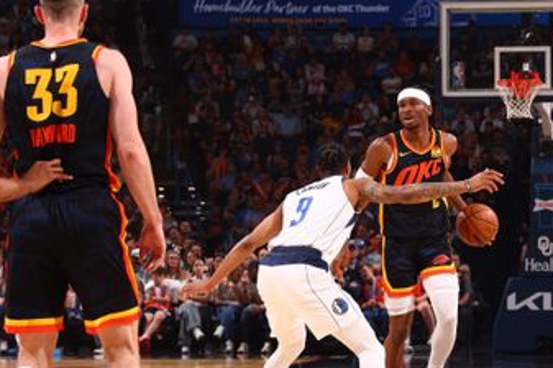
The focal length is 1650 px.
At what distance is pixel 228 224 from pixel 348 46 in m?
6.28

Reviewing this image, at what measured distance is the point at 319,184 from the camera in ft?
32.2

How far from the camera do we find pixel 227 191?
27.3m

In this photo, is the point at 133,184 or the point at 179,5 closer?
the point at 133,184

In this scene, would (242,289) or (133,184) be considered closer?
(133,184)

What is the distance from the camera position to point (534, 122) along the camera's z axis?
20.3 meters

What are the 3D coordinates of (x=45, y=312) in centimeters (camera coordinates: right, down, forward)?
(-97, 54, 698)

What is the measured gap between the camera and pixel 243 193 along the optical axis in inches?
1065

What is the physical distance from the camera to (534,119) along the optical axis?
19.7 metres

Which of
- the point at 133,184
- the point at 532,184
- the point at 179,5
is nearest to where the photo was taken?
the point at 133,184

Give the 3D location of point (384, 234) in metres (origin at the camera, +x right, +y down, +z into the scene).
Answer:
(0.75, 0.35, 11.40)

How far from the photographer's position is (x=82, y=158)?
6.94m

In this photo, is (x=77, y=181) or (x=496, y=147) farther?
(x=496, y=147)

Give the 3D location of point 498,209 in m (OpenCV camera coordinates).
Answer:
(3.52, 0.41, 26.08)

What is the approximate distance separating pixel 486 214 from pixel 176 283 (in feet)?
37.2

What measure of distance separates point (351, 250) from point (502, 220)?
17.0 feet

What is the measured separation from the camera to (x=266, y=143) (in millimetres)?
28535

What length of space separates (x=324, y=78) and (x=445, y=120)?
10.0 ft

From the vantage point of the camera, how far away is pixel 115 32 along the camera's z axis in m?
32.3

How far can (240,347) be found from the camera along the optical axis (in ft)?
69.1

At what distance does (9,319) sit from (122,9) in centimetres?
2610

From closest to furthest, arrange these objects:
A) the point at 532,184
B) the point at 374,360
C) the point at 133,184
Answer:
the point at 133,184 < the point at 374,360 < the point at 532,184

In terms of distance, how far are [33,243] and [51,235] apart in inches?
4.2
